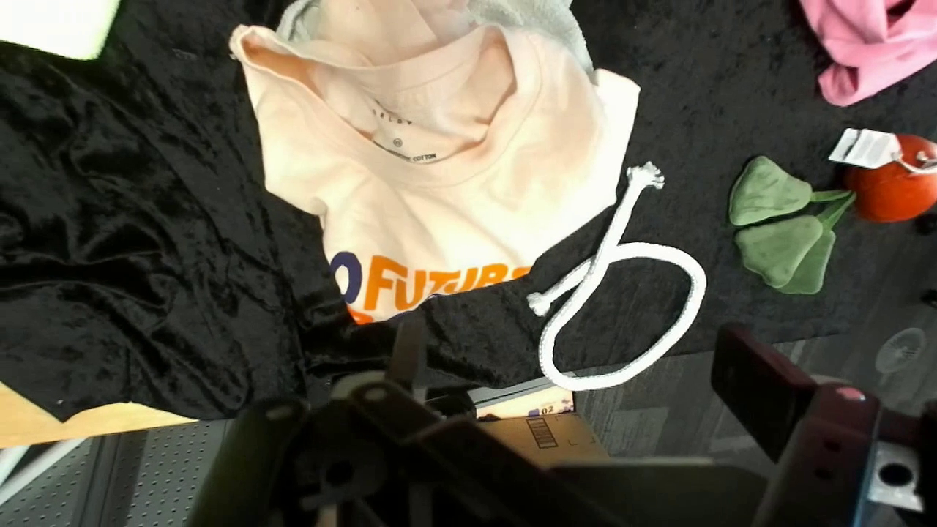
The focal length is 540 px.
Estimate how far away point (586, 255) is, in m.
0.510
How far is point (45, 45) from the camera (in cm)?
32.1
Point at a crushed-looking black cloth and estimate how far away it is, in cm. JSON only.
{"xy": [161, 205], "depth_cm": 38.6}
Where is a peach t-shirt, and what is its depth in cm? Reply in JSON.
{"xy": [439, 197], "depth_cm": 32.4}
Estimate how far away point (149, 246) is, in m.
0.399
